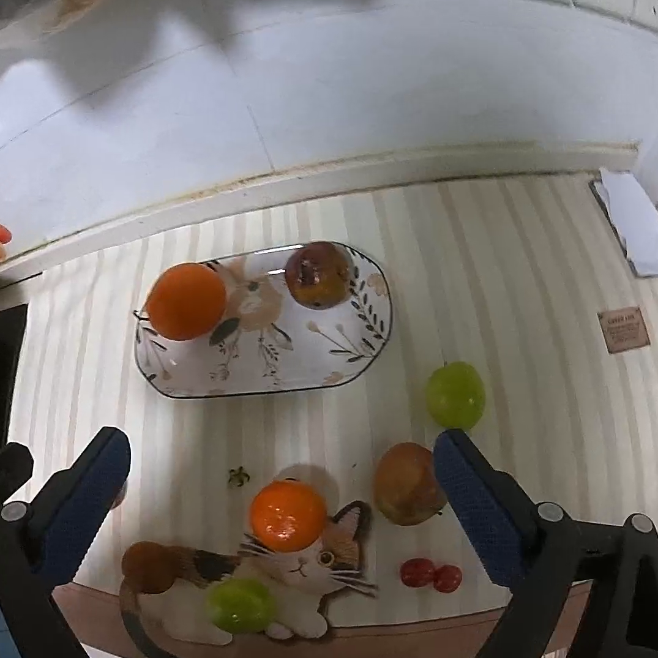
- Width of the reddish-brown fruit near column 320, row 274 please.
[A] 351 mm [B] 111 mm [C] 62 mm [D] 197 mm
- [C] 62 mm
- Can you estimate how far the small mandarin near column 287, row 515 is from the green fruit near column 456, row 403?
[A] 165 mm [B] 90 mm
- [A] 165 mm
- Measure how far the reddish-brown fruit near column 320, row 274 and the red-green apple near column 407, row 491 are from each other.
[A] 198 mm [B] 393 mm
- [A] 198 mm
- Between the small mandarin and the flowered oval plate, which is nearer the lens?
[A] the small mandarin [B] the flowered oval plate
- [A] the small mandarin
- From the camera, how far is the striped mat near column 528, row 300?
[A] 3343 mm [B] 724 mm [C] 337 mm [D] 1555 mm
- [C] 337 mm
